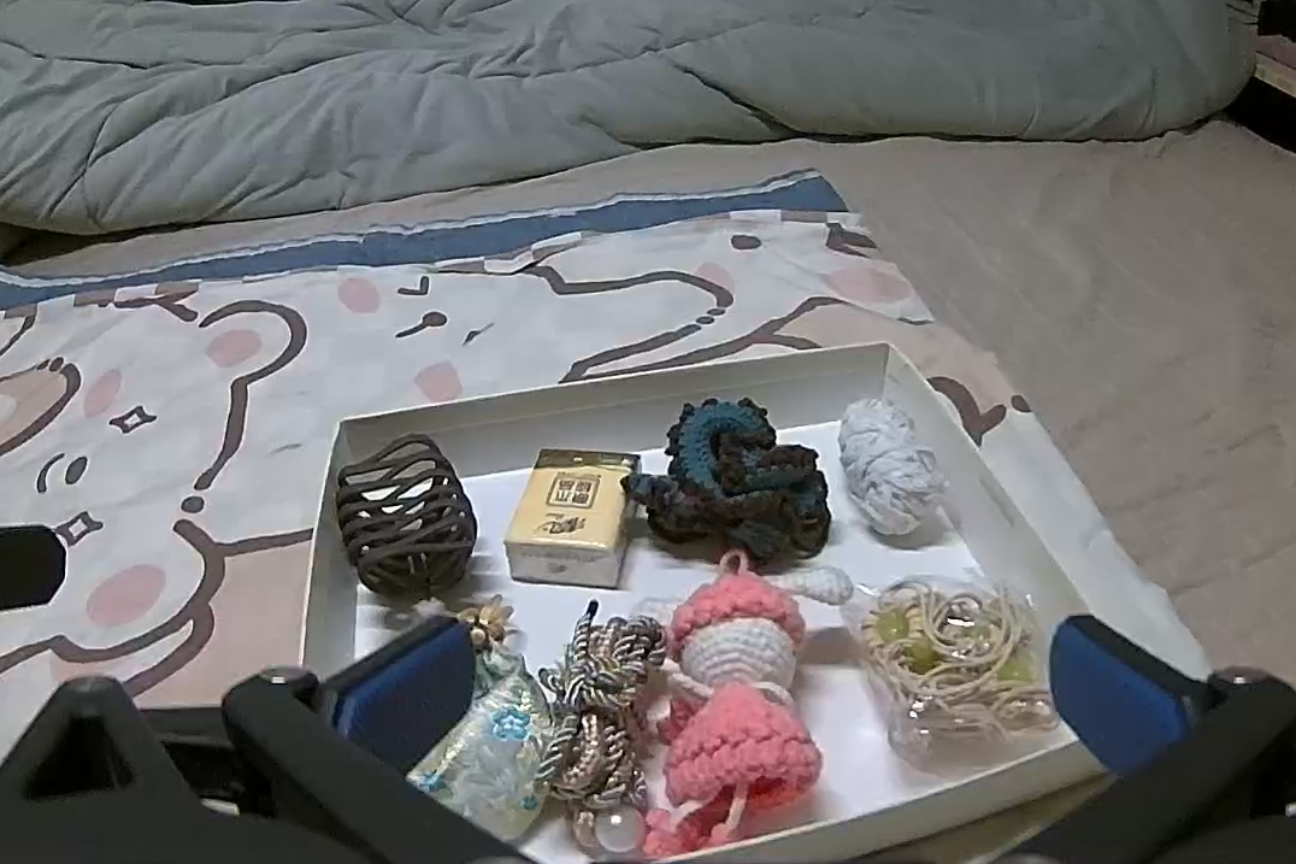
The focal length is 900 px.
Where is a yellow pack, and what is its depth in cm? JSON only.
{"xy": [571, 517], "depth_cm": 41.2}
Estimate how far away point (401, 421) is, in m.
0.440
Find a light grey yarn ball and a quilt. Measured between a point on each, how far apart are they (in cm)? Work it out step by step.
Light grey yarn ball: at (889, 470), depth ≈ 43.3 cm
Quilt: at (510, 46), depth ≈ 81.9 cm
Difference across the image ≈ 50.2 cm
Depth difference = 81.9 - 43.3 = 38.6 cm
Total distance = √(difference across the image² + depth difference²) = √(50.2² + 38.6²) = 63.3 cm
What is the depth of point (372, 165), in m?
0.767
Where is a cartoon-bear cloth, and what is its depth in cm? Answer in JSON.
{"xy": [147, 409], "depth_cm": 48.8}
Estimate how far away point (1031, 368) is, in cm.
61.0
